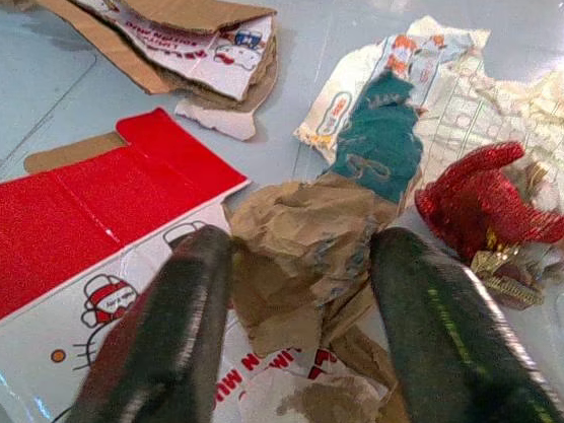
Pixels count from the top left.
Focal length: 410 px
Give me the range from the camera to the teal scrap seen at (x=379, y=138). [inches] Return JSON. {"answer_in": 4.5}
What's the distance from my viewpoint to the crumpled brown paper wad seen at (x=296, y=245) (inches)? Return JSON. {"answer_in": 3.9}
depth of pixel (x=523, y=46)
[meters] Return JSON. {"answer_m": 0.319}
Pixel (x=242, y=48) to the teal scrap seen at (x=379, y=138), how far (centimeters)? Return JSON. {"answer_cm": 12.1}
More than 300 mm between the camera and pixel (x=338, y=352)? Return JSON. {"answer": false}
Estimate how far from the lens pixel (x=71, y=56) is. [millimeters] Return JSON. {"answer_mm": 187}
